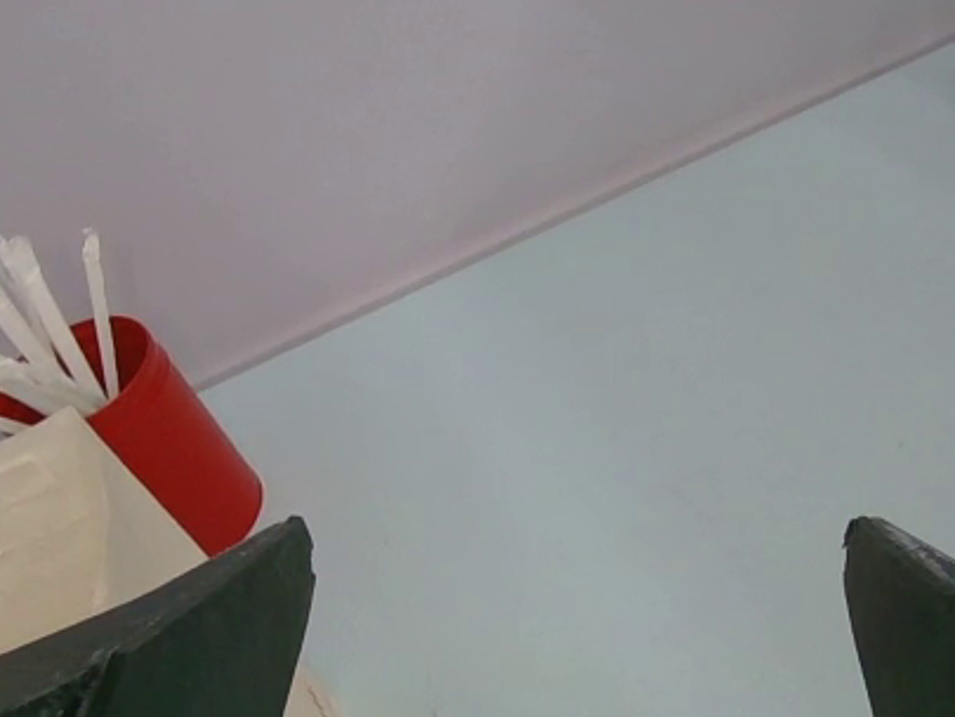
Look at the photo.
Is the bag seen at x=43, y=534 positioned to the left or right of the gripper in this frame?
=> left
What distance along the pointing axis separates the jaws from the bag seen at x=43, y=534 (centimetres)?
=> around 12.7 centimetres
